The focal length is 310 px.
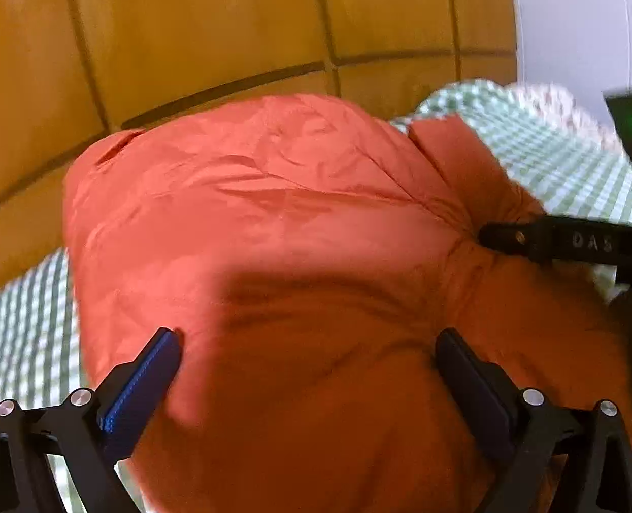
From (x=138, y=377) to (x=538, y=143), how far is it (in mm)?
681

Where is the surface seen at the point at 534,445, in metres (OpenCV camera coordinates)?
(0.047, 0.041, 0.046)

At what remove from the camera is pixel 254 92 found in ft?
1.476

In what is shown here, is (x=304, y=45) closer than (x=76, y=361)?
No

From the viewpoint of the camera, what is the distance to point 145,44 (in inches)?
12.65

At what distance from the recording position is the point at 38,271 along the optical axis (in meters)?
0.376

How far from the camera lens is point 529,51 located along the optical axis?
0.655 m

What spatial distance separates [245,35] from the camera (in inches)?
15.19

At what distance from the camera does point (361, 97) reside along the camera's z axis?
1.810ft

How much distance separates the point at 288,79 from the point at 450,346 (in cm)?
50.0

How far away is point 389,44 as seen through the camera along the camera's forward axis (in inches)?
20.02

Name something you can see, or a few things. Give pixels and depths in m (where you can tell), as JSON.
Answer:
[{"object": "green checked bedsheet", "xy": [563, 160], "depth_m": 0.420}, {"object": "orange padded jacket", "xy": [299, 231]}, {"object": "white wall", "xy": [588, 8]}]

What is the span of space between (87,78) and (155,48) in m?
0.111

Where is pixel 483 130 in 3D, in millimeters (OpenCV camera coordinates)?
(328, -242, 510)

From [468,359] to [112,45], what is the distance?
0.513 m

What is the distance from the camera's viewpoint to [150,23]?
0.304 meters

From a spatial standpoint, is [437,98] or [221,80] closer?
[221,80]

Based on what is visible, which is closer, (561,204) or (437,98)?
(561,204)
